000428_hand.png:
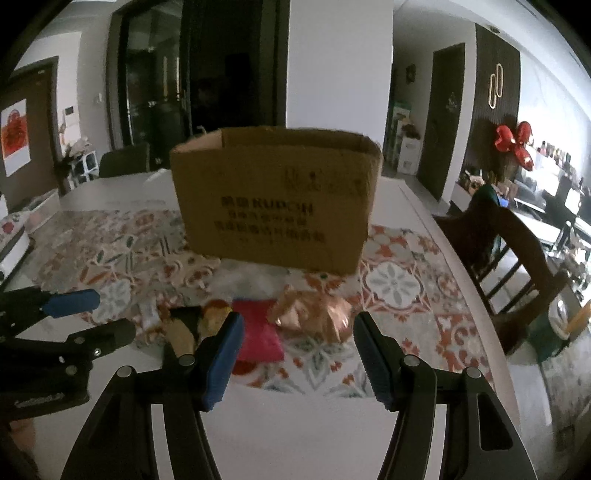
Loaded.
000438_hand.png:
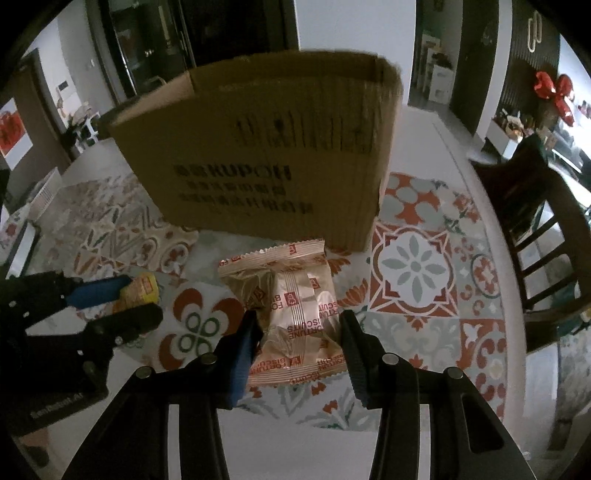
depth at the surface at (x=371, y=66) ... 16.3cm
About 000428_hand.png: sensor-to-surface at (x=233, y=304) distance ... 22.9cm
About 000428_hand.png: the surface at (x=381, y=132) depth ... 116.9cm
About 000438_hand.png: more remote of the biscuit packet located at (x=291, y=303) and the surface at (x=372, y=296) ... the surface at (x=372, y=296)
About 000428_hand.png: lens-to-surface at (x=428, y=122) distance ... 251.2cm
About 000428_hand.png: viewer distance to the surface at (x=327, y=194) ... 21.5cm
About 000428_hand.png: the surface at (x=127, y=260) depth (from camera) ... 28.8cm
